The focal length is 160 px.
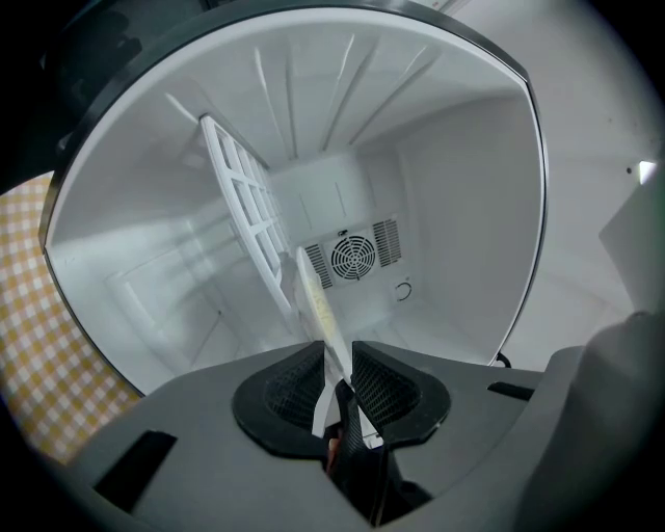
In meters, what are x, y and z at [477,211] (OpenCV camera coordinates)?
(0.167, -0.064, 0.143)

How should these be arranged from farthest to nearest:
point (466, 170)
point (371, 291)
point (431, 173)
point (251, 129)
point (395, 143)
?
point (371, 291)
point (395, 143)
point (431, 173)
point (466, 170)
point (251, 129)

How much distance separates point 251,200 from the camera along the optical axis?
93 millimetres

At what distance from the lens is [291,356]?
8.1 cm

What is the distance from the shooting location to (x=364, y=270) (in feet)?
0.94

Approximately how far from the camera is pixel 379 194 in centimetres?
24.6

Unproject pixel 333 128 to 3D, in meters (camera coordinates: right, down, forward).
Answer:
(-0.003, -0.132, 0.123)

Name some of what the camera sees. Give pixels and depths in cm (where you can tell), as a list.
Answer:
- round fan grille [353, 255]: 27.0 cm
- plate [315, 296]

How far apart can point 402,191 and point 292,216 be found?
0.19 m

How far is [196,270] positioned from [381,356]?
27.8 centimetres

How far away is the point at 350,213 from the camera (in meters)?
0.25

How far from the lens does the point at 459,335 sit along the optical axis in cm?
22.8

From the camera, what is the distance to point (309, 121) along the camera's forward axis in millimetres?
97

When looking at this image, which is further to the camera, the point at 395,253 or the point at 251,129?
the point at 395,253

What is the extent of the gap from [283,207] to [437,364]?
250 millimetres

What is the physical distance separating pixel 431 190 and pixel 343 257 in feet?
0.58

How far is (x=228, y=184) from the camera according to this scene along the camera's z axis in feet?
0.21

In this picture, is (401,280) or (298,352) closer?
(298,352)
